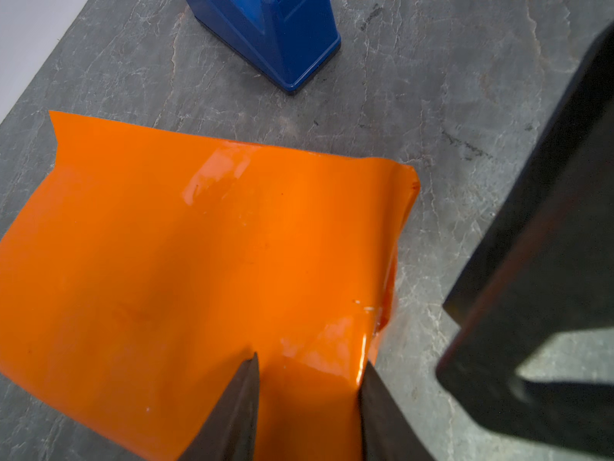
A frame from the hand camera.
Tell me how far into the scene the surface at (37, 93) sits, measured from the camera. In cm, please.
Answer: Somewhere near 28.8 centimetres.
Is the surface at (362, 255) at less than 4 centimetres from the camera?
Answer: No
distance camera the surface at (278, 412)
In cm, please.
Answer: 8.3 centimetres from the camera.
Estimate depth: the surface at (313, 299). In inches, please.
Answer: Roughly 3.6 inches from the viewpoint.
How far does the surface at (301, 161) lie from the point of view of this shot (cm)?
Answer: The depth is 11.3 centimetres.
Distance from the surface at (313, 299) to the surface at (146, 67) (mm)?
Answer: The distance is about 301 millimetres.
